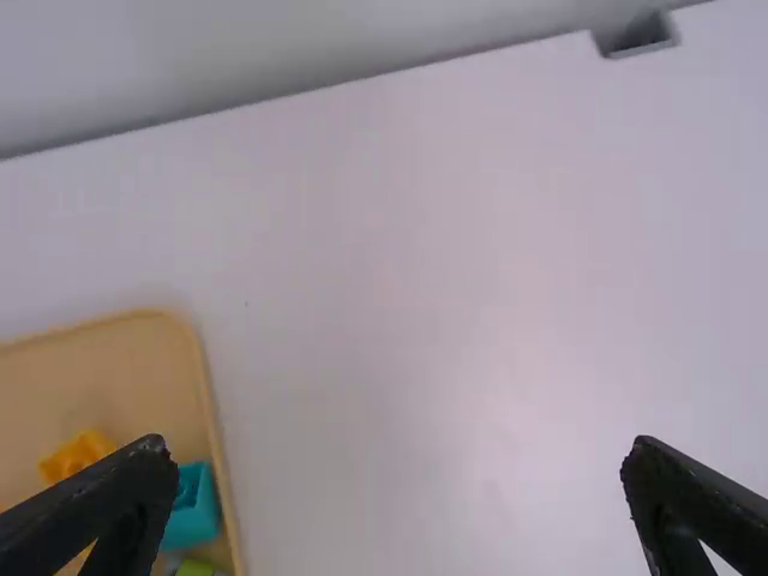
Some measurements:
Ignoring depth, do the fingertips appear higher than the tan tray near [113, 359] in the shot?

No.

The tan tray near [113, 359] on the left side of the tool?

Yes

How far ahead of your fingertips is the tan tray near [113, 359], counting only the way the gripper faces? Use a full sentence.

Measured along the approach axis, the fingertips are short of the tan tray near [113, 359] by 0.170 meters.

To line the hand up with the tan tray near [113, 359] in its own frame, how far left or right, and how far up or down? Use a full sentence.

The in-plane displacement from the gripper axis to the tan tray near [113, 359] amounts to 0.174 meters left and 0.091 meters down.

